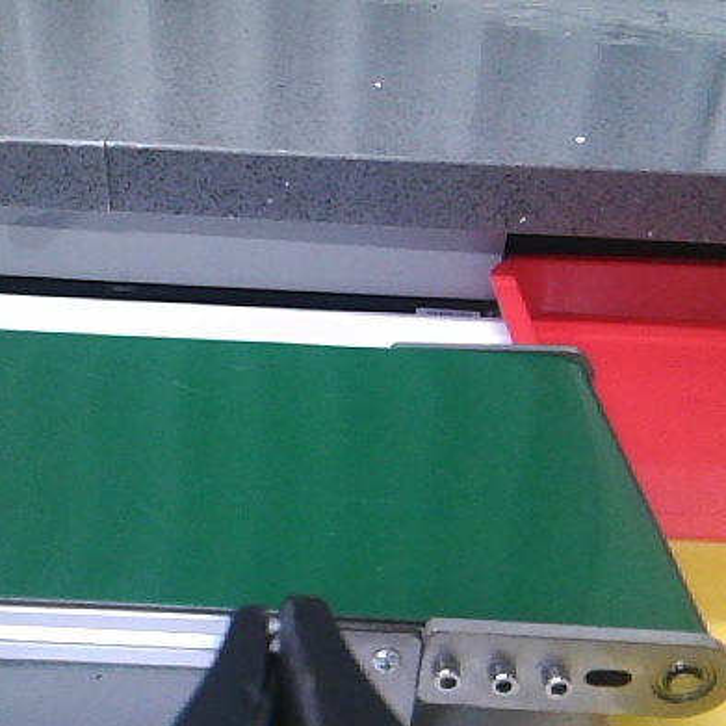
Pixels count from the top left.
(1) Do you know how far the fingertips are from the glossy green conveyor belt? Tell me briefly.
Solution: 7.1 in from the fingertips.
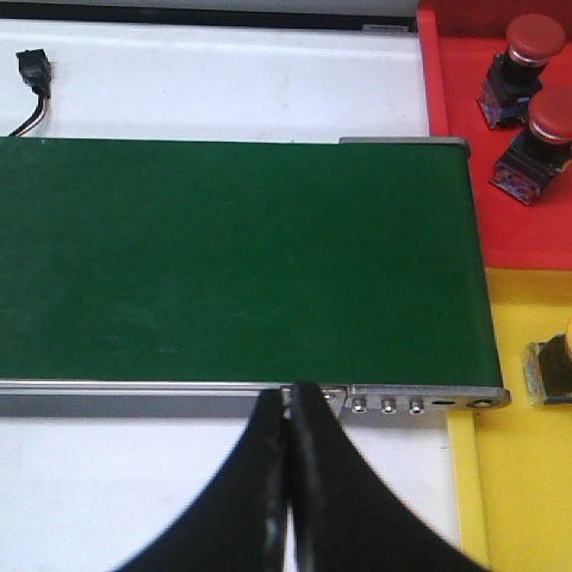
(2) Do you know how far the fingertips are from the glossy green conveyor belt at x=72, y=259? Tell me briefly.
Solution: 9.2 in from the fingertips.
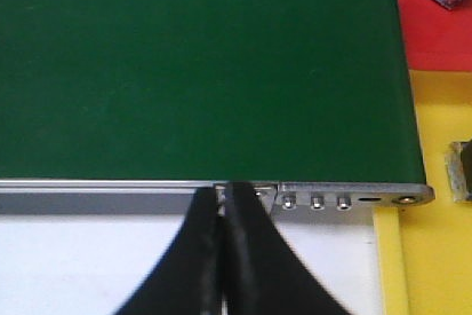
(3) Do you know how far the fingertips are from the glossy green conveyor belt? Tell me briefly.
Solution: 8.5 in from the fingertips.
